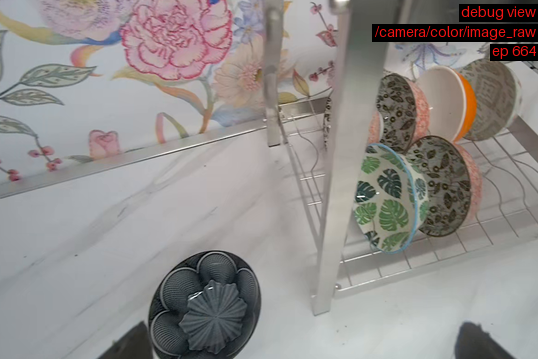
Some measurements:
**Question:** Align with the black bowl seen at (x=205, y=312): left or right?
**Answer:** left

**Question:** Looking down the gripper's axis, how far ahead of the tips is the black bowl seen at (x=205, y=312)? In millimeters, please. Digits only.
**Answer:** 184

